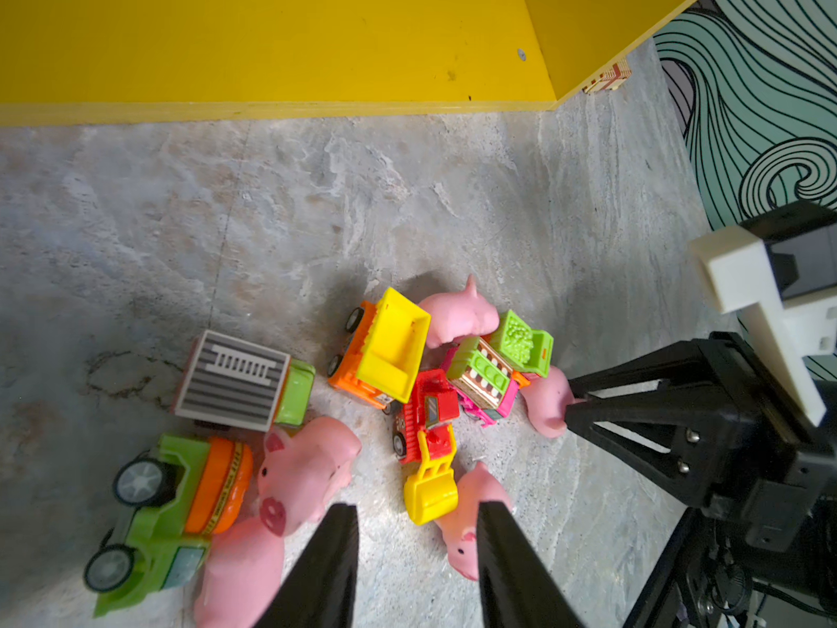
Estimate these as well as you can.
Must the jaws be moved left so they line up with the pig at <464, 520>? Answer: no
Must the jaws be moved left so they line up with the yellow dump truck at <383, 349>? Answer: yes
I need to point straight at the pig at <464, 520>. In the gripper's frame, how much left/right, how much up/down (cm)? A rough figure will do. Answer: Move the gripper 2 centimetres right and 7 centimetres down.
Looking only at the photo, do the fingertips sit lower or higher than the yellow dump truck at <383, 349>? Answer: In the photo, the fingertips appear lower than the yellow dump truck at <383, 349>.
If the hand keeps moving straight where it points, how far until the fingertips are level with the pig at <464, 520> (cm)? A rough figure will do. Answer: 5 centimetres from the fingertips.
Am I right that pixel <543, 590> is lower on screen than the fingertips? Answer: Yes.
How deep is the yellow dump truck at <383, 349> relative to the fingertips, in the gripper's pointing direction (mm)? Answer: It's 71 millimetres.
